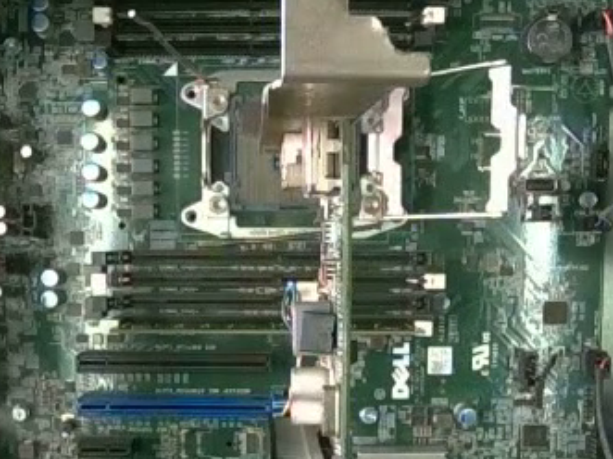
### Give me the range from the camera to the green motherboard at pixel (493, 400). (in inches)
about 13.3 in

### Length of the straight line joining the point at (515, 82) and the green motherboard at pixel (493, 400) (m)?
about 0.146 m

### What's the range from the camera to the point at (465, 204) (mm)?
about 340 mm

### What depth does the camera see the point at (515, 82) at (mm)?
about 342 mm

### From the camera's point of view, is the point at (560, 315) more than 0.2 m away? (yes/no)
yes

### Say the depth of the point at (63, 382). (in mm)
about 333 mm

